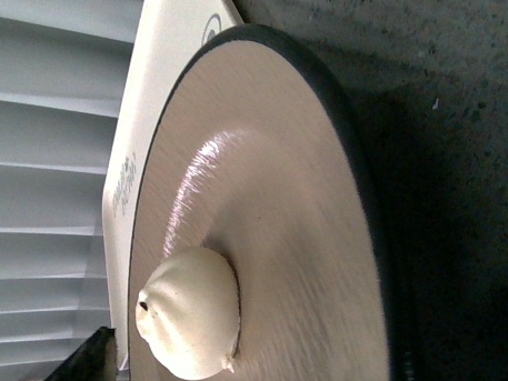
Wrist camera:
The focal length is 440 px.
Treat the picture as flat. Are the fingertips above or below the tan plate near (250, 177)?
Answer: In the picture, the fingertips are below the tan plate near (250, 177).
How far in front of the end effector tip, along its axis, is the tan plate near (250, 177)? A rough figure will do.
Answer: Around 8 cm to go.
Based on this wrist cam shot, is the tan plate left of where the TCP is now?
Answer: Nope
